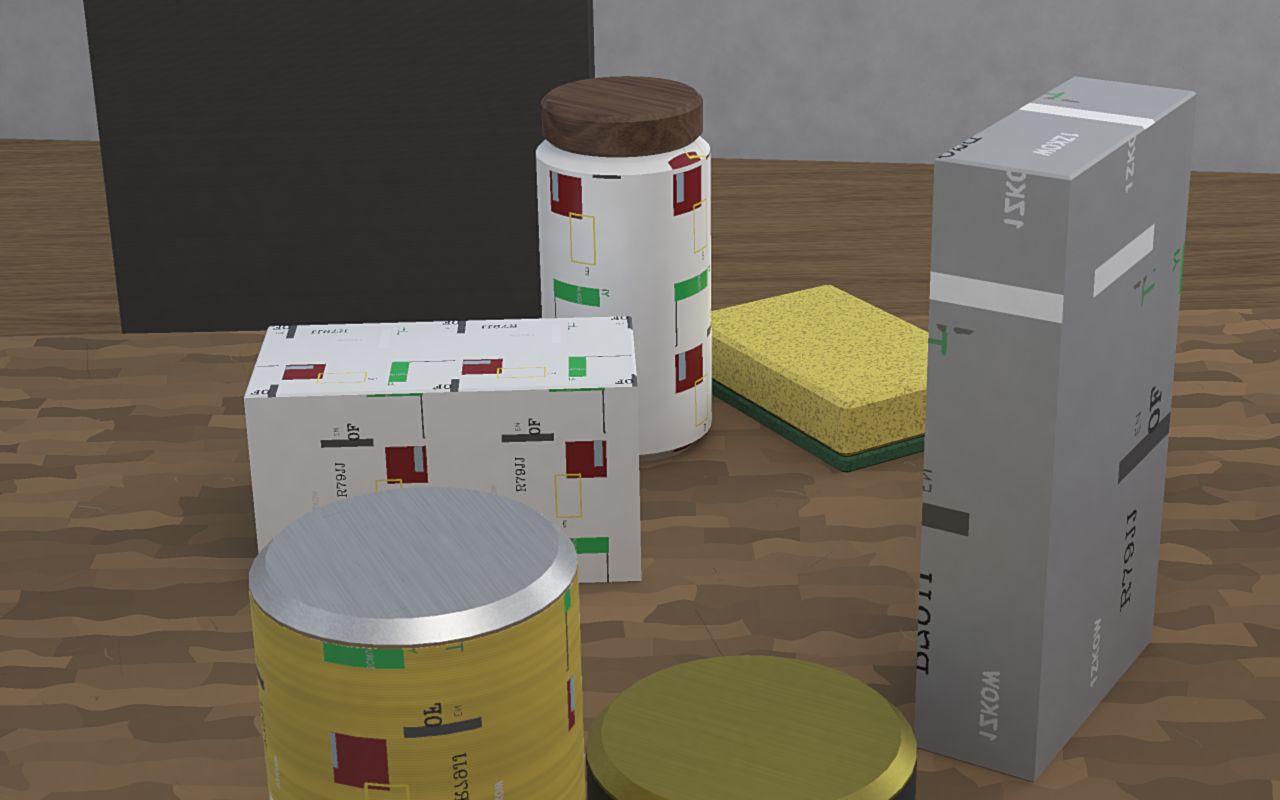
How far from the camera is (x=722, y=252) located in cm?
357.7

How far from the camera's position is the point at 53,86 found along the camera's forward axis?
423.0 centimetres

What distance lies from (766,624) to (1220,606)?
0.14m

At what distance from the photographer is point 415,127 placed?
2.05m

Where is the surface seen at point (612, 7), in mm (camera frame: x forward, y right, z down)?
(3997, -50, -717)

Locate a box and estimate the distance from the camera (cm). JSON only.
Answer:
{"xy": [1047, 415], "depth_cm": 55.8}

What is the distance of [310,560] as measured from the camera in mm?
489

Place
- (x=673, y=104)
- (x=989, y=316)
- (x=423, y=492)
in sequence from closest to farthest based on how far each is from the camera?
(x=423, y=492)
(x=989, y=316)
(x=673, y=104)

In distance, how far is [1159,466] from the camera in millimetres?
643

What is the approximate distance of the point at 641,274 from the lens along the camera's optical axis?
0.77 m

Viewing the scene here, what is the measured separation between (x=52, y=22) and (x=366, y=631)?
3.94 m

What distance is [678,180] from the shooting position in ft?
2.49

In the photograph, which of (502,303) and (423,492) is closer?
(423,492)

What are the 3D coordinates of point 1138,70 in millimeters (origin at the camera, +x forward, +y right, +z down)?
(3892, 886, -586)

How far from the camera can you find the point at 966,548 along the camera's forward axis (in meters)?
0.58

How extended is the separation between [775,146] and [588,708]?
3466mm

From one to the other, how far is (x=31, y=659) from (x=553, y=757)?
0.25 meters

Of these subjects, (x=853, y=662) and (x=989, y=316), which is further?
(x=853, y=662)

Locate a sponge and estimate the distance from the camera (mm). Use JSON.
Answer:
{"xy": [825, 374], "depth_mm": 804}
